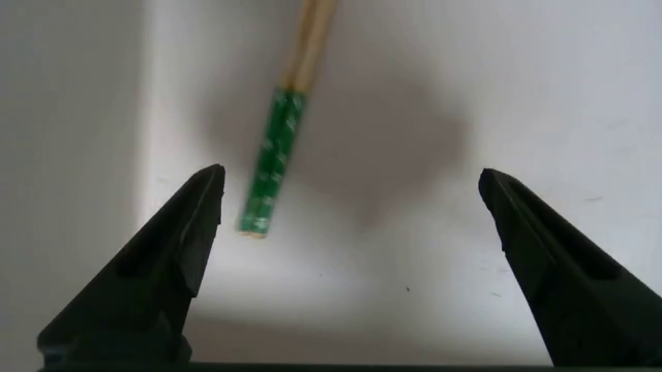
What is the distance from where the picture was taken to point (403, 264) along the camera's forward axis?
171mm
